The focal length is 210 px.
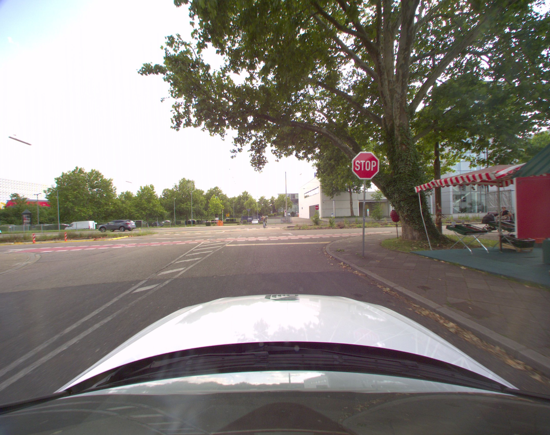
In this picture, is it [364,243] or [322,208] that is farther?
[322,208]

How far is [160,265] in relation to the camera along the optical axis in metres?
6.60

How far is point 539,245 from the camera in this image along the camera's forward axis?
4.91 metres

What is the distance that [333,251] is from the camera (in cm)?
850

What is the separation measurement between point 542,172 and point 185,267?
8965 millimetres

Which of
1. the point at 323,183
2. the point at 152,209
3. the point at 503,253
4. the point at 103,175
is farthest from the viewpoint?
the point at 152,209

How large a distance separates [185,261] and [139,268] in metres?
1.31

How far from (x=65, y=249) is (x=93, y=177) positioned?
56508 millimetres

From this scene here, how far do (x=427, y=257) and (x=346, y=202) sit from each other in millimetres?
41861

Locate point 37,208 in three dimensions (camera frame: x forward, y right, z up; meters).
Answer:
(67.21, -78.76, 2.40)

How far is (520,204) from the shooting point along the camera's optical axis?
432 centimetres

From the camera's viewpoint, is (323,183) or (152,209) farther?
(152,209)

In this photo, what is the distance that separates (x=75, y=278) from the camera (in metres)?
5.56

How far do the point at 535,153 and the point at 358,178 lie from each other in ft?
13.3

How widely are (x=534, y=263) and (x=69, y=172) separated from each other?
7616 cm

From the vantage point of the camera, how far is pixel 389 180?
28.4 feet

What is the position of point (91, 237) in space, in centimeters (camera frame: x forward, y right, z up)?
(1884, -1714, -191)

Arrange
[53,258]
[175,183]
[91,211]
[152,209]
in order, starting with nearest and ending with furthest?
[53,258] < [91,211] < [152,209] < [175,183]

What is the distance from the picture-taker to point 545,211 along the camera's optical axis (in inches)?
168

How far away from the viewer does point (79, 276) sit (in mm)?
5820

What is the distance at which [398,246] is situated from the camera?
25.9ft

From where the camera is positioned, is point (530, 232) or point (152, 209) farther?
point (152, 209)

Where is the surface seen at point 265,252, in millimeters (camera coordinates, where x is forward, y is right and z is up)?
(8712, -570, -1487)
